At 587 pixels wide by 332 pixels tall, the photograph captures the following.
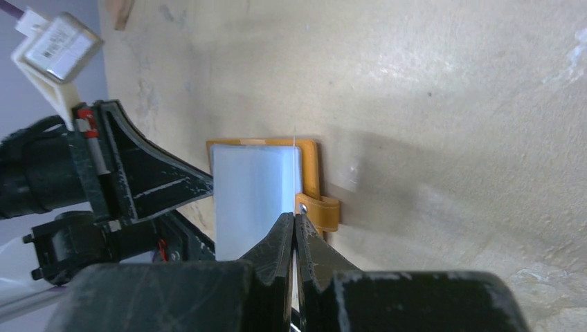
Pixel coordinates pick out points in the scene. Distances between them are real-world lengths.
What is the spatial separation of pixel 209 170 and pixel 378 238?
0.719ft

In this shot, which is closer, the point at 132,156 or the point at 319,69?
the point at 319,69

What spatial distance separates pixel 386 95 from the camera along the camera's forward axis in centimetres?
17.7

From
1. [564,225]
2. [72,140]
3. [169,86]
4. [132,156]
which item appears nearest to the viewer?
[564,225]

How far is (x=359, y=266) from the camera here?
0.214 m

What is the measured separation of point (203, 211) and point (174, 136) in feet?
0.349

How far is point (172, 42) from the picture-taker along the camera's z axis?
1.161ft

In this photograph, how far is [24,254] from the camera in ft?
1.150

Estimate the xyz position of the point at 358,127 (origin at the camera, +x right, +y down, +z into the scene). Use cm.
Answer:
(3.8, -2.8, 19.4)

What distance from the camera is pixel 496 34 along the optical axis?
134mm

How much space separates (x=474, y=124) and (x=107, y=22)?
1.945 feet

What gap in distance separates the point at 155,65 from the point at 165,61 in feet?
0.115

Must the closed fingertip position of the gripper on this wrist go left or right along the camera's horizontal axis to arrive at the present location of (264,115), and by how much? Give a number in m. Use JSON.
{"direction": "left", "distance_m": 0.028}

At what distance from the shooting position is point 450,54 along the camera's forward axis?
149 mm

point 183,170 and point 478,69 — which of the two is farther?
point 183,170

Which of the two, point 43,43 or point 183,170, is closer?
point 43,43

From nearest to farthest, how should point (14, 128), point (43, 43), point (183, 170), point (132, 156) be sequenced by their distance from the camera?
point (43, 43), point (132, 156), point (183, 170), point (14, 128)

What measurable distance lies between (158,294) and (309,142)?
0.624ft

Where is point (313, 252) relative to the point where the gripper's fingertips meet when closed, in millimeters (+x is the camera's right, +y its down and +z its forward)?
(6, -1, -58)

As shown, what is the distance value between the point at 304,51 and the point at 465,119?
0.119 meters

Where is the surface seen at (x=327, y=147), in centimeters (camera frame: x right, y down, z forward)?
(2.0, -1.6, 21.5)

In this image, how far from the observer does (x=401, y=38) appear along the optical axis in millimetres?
164

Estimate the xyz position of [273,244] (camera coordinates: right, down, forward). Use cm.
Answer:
(-0.8, 2.4, 9.8)

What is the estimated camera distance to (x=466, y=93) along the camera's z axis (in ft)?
0.483

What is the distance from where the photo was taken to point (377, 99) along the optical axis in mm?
181

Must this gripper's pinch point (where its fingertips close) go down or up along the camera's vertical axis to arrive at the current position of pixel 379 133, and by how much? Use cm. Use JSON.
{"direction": "up", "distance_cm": 4.9}

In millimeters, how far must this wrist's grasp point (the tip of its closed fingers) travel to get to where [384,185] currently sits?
70
